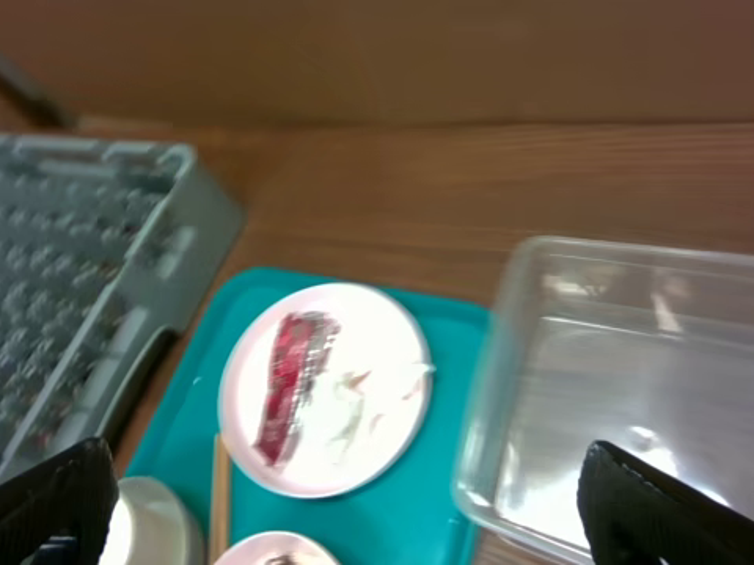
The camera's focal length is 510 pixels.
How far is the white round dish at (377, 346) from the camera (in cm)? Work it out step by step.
Actual size ≈ 18.4 cm
Edges: (324, 284), (324, 496)
Size in pixels = 496 − 284 = 212 px
Distance = focal length × actual size / size in pixels = 510 × 18.4 / 212 = 44.3 cm
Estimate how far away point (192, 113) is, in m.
0.71
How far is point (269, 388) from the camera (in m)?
0.45
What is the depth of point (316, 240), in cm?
54.2
